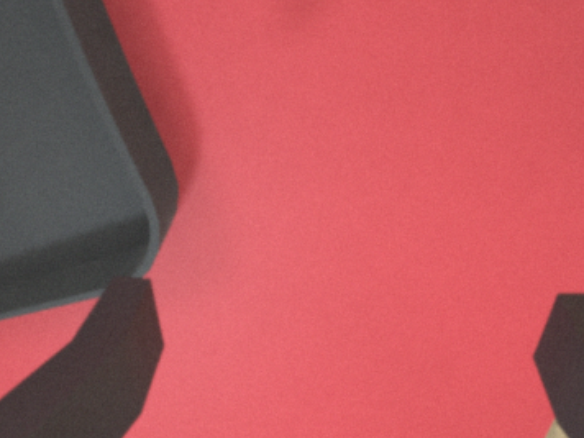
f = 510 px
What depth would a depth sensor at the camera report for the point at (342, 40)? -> Approximately 0.165 m.
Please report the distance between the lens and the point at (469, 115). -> It's roughly 0.175 m from the lens.
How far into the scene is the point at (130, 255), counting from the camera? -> I'd say 0.206 m.
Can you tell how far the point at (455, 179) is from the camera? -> The camera is 0.189 m from the point at (455, 179).
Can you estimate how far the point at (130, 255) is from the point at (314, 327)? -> Roughly 0.089 m.
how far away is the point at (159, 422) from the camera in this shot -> I'd estimate 0.279 m.
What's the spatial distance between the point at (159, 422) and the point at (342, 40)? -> Approximately 0.233 m.
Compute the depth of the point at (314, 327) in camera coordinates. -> Close to 0.231 m.
